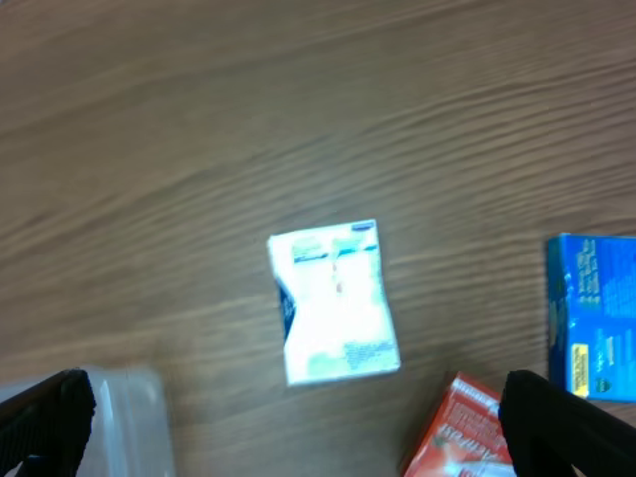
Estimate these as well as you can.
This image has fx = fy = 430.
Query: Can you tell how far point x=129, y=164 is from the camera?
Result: roughly 383 mm
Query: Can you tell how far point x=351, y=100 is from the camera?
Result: roughly 380 mm
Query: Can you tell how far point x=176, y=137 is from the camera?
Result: roughly 384 mm
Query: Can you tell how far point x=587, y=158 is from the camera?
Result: roughly 359 mm
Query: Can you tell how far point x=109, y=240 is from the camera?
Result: roughly 371 mm
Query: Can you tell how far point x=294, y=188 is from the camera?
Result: roughly 369 mm
